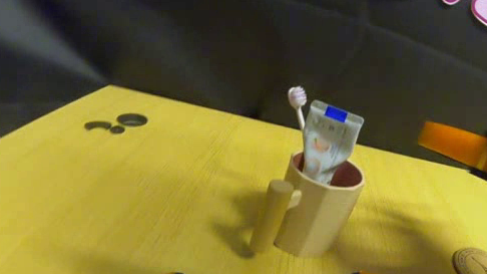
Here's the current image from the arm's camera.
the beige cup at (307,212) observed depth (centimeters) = 27.9
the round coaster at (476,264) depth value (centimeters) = 32.0
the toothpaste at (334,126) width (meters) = 0.044
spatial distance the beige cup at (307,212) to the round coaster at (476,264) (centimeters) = 25.7
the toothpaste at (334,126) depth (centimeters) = 26.4
